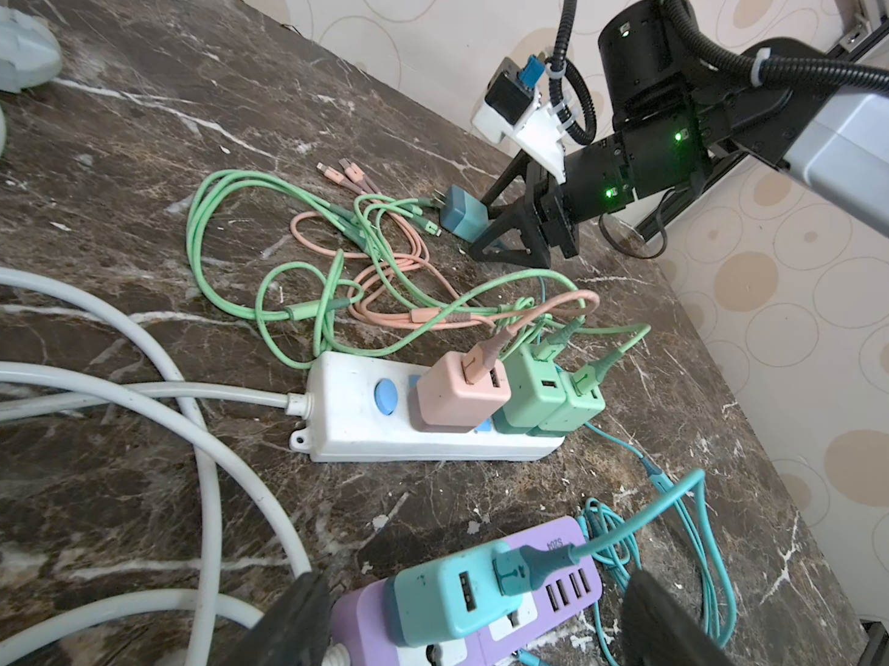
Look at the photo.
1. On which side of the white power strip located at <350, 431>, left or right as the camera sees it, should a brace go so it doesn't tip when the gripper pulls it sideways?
right
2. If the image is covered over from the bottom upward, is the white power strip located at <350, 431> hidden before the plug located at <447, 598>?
no
